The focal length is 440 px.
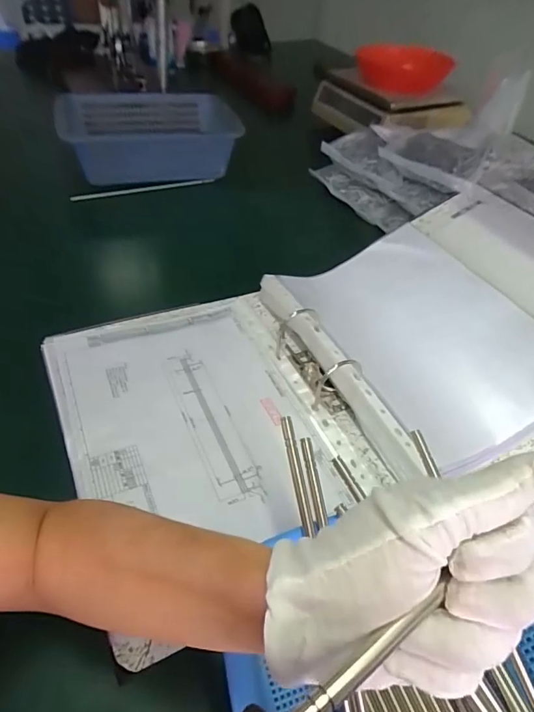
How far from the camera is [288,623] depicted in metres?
0.159

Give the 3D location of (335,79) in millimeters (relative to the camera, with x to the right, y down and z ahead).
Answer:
(139, -560, 892)

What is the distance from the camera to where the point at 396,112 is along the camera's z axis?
84.2 cm

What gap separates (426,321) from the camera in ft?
1.756

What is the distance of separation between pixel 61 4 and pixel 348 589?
2.579 meters

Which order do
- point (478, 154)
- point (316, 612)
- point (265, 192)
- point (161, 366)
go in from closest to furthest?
point (316, 612) → point (161, 366) → point (478, 154) → point (265, 192)

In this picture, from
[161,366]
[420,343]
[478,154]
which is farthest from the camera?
[478,154]

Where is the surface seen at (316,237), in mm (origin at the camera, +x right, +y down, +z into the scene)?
(83, -198, 736)

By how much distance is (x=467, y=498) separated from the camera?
6.15 inches

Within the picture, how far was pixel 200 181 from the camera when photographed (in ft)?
2.454

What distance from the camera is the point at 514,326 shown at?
484 mm

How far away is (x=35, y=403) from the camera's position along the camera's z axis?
0.427 meters

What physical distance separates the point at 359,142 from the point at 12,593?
2.487 ft

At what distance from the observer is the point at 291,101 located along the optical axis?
3.430ft

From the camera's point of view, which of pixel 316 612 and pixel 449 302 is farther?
pixel 449 302

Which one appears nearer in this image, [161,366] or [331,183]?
[161,366]

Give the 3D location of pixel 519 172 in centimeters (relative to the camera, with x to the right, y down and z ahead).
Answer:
(36.9, -26.9, 64.4)

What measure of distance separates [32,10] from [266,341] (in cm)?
239.1

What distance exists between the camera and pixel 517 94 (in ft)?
2.330

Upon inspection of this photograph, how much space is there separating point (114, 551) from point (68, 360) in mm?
253

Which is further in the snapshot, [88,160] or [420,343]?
[88,160]

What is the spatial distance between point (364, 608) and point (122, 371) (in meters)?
0.356

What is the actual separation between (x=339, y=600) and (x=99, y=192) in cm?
71.4
